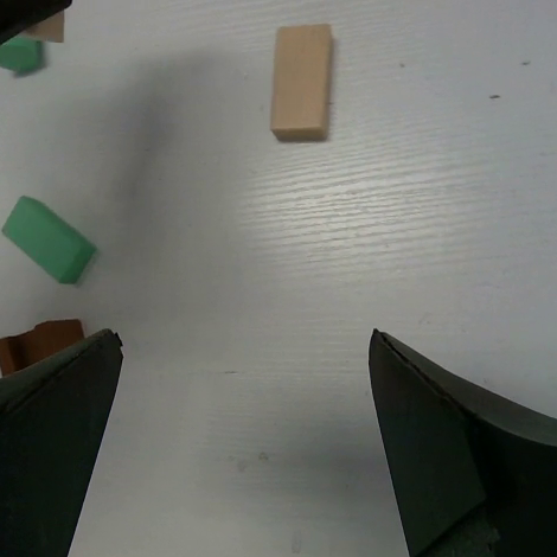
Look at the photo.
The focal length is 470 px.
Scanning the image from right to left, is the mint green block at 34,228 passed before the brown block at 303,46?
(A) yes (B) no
(B) no
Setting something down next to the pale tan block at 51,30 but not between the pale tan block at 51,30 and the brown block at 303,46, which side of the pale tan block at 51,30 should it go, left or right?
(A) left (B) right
(A) left
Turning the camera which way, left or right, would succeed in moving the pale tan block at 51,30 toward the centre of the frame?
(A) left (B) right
(A) left
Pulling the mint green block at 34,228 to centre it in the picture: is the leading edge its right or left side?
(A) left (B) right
(B) right
